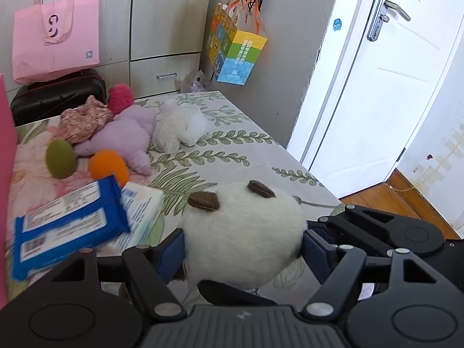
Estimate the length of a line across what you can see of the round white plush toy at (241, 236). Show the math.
True size ~ 6.4 cm
Edges: (185, 242), (304, 230)
Apparent size = sqrt((304 - 185)**2 + (242 - 230)**2) = 120 px
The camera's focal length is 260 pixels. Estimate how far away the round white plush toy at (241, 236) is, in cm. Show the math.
Depth = focal length * true size / apparent size = 260 * 6.4 / 120 = 13.9 cm
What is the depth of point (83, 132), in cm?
26.5
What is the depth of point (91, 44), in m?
0.660
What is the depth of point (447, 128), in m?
1.051
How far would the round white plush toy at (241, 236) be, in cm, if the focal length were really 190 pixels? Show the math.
Depth = focal length * true size / apparent size = 190 * 6.4 / 120 = 10.1 cm
